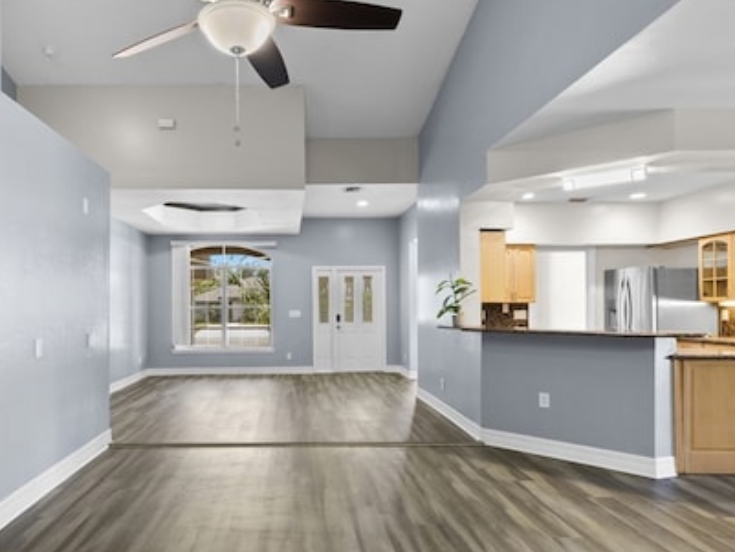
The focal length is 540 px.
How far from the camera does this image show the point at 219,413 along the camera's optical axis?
19.8 ft

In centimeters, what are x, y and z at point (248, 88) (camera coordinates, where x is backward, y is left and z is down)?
(-616, 139, -213)

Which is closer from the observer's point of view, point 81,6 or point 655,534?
point 655,534

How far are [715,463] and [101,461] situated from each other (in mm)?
4650

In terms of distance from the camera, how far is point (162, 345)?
963 centimetres

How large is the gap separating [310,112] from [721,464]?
5395 mm

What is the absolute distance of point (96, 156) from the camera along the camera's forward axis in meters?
5.90

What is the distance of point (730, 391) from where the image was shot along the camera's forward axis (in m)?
4.35

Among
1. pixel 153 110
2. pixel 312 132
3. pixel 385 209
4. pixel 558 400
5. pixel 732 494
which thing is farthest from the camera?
pixel 385 209

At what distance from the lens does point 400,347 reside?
10096 mm

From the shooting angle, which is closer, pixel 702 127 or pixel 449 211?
pixel 702 127

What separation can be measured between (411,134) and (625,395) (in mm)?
4578

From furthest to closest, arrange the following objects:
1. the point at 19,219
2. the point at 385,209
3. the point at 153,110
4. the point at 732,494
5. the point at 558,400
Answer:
the point at 385,209 → the point at 153,110 → the point at 558,400 → the point at 732,494 → the point at 19,219

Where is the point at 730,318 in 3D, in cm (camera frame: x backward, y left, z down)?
(-656, -388, 48)

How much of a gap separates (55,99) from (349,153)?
3.74m

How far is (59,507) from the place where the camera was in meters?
3.07

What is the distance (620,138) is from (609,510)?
2615 mm

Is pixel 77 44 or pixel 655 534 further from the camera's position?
pixel 77 44

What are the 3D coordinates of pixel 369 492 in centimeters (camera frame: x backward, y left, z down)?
(-357, 1, 144)

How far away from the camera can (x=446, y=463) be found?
4357 mm

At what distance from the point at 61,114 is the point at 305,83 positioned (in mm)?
2829

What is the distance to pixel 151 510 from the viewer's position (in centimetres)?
310

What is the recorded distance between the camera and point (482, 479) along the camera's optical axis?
396 centimetres
